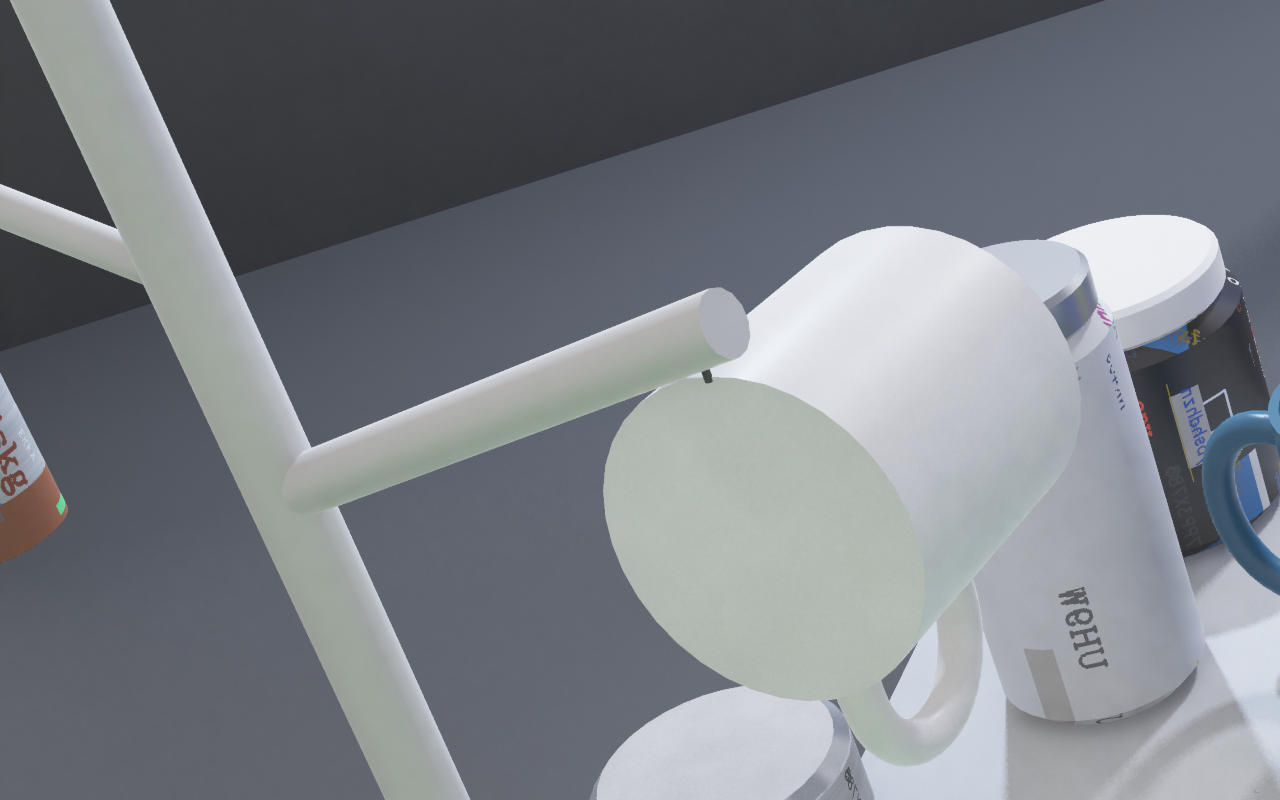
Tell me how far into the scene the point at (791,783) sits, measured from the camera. about 698 millimetres
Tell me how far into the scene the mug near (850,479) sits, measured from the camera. about 435 millimetres
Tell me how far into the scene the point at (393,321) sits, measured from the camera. about 1290 millimetres
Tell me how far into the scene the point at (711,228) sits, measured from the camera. about 1250 millimetres
